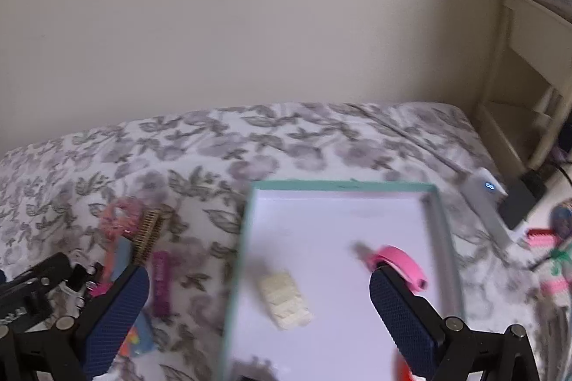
Comparing how far the cream block located at (287, 299) and the teal-rimmed box located at (446, 230) are from the camera, the farther is the teal-rimmed box.
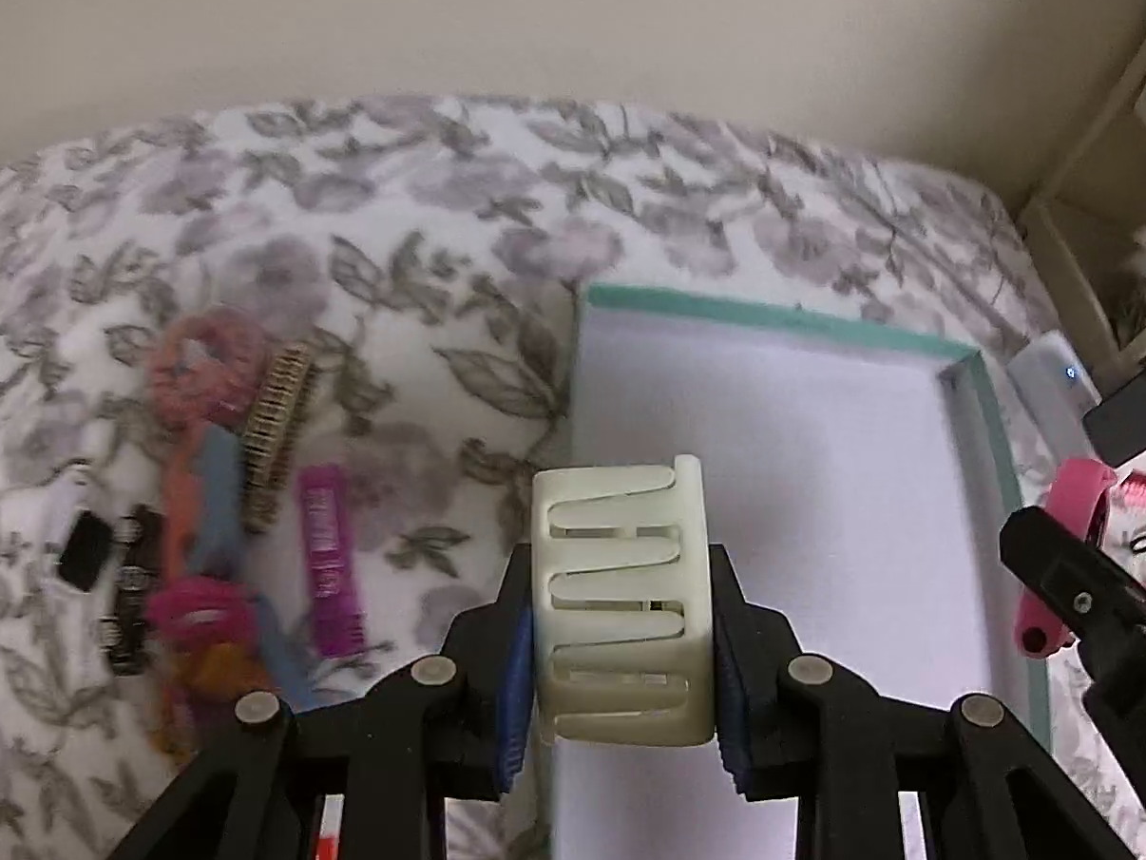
Comparing how far the cream slotted plastic cube located at (621, 606) and the floral bedspread located at (427, 217) are from the camera, the farther is the floral bedspread.
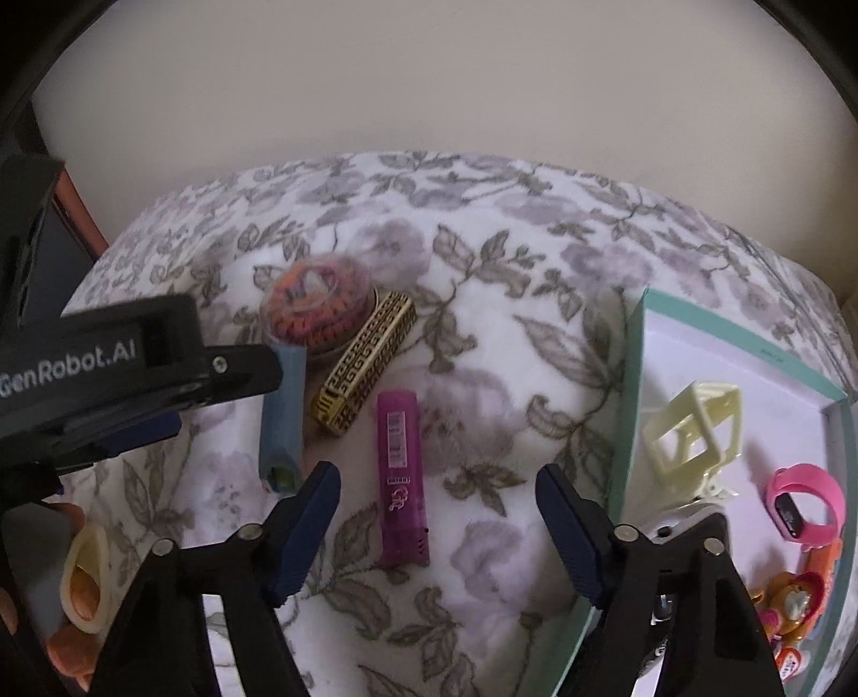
Comparing how far the blue case located at (285, 419) and the gold patterned bar located at (365, 370) are from the camera, the farther is the gold patterned bar.
